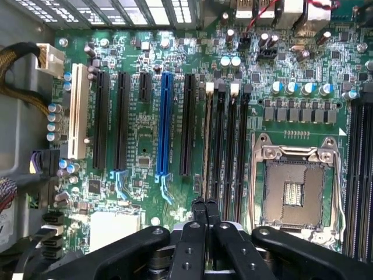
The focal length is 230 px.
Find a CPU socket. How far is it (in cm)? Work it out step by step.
Location: (294, 193)
Endpoints: (250, 180), (339, 185)
Span in pixels = √((339 − 250)² + (185 − 180)²) = 89 px
True span ≈ 7.6 cm
Distance from the camera = focal length × true span ÷ span in pixels = 230 × 7.6 ÷ 89 = 19.6 cm
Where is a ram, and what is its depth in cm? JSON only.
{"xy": [207, 140], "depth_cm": 20.4}
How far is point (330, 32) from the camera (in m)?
0.197
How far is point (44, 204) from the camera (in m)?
0.208
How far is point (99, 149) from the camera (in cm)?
21.0
